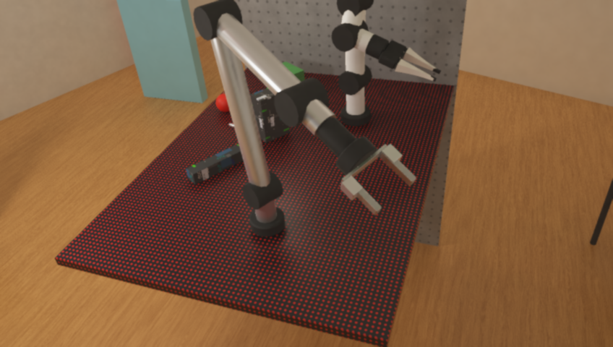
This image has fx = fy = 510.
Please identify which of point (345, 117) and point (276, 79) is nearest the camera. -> point (276, 79)
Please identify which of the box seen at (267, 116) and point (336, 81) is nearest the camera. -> box seen at (267, 116)
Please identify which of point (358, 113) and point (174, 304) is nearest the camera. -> point (358, 113)
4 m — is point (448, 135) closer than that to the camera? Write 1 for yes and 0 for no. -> 1
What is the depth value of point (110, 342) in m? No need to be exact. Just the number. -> 2.2
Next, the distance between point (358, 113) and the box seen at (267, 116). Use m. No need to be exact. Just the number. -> 0.3
